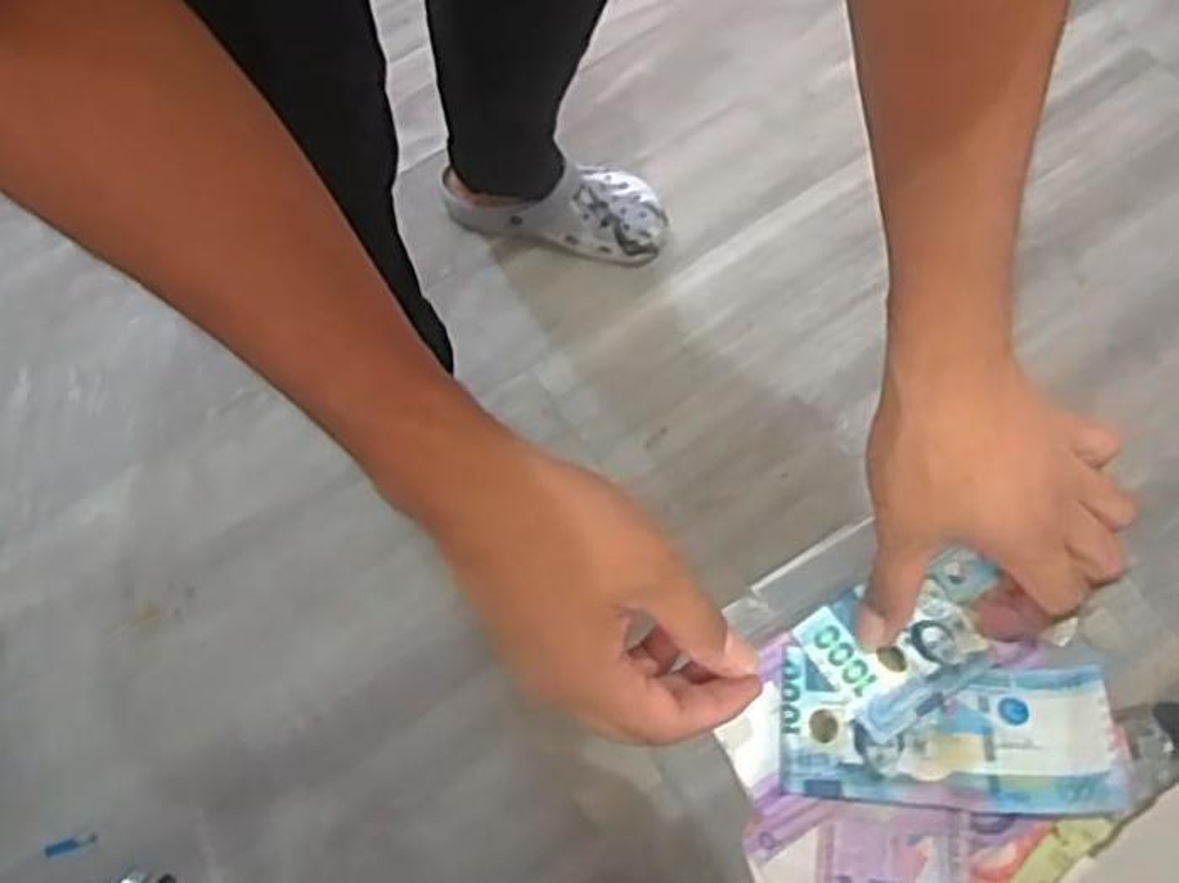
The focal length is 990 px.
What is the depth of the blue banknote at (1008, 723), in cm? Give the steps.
Opposite edges: (780, 721), (1120, 746)
Real size ≈ 15.3 cm
Size in the image = √((1120 − 780)² + (746 − 721)²) = 341 px
Distance from the camera = focal length × real size ÷ size in the image = 990 × 15.3 ÷ 341 = 44.4 cm
